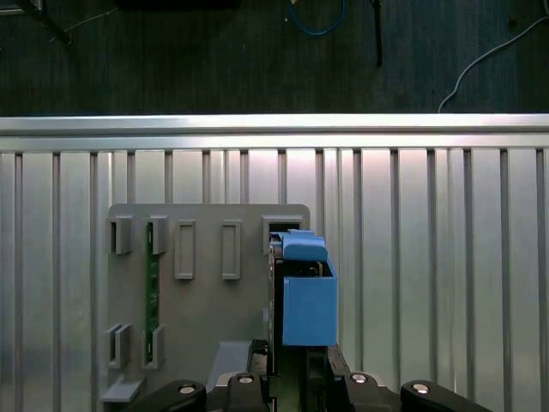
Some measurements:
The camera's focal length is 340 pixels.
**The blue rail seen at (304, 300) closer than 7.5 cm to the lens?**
no

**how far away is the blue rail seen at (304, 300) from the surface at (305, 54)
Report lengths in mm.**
1222 mm

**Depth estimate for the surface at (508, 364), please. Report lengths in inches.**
14.2 in

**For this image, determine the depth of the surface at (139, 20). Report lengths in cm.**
119.3 cm

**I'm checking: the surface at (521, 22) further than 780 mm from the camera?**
yes

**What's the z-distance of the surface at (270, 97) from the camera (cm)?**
118.4 cm

